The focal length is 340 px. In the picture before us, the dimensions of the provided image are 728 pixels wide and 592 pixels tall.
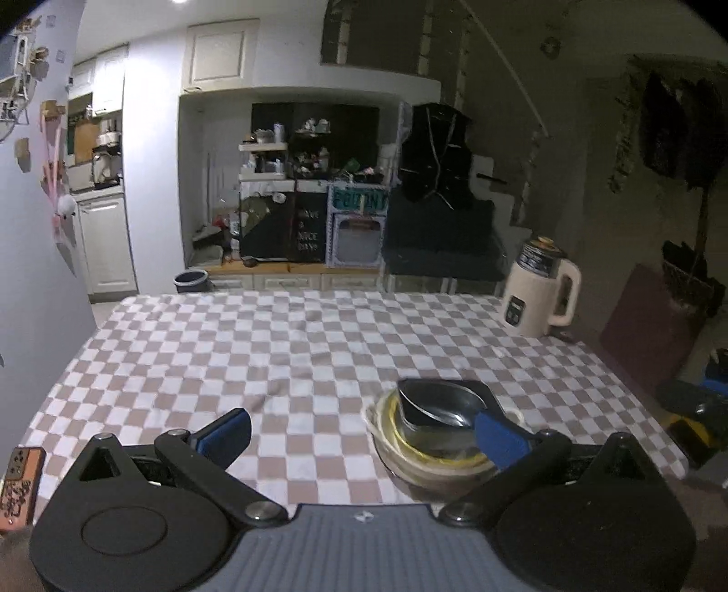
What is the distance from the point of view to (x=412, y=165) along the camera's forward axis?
6.564ft

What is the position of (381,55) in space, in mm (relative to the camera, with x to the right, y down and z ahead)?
(120, -1777, 1644)

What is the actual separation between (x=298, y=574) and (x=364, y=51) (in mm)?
2404

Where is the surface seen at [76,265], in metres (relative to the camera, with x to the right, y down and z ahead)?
(-1.139, -0.266, 0.975)

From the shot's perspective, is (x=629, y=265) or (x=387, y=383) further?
(x=629, y=265)

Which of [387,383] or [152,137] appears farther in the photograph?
[152,137]

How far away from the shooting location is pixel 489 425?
0.121 m

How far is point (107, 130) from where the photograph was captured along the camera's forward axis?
1688 mm

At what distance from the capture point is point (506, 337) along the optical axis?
2.468 feet

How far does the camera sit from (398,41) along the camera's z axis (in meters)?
1.593

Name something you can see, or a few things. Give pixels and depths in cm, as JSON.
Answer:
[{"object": "cream electric kettle", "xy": [541, 296], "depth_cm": 70.9}, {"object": "checkered tablecloth", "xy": [296, 355], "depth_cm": 62.6}, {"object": "dark square metal dish", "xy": [436, 401], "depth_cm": 41.8}]

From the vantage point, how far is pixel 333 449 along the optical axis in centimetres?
44.9

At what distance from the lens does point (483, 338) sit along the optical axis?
0.743 m

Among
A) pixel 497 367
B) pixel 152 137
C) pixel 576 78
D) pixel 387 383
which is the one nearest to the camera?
pixel 387 383

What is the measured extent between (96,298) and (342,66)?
250.3 centimetres

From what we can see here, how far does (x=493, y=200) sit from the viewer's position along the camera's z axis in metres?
2.214

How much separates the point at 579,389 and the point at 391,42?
88.13 inches

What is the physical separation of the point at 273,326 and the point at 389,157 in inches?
74.22
